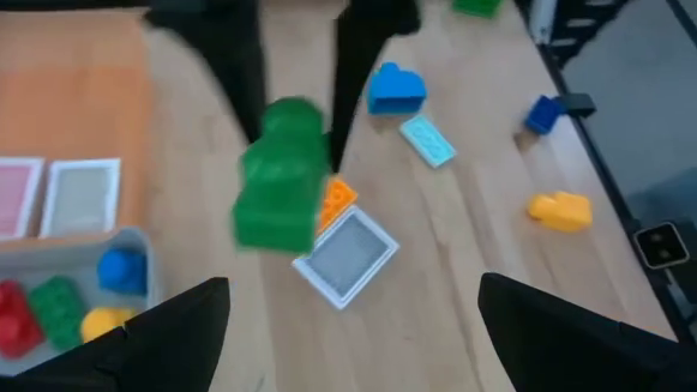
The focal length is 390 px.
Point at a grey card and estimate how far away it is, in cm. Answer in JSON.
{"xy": [344, 257], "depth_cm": 38.7}
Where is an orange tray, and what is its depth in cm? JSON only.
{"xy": [45, 109], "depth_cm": 42.6}
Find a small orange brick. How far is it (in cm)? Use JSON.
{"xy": [335, 199], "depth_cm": 40.4}
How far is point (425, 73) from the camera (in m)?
0.502
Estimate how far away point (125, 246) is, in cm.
33.4
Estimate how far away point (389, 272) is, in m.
0.402
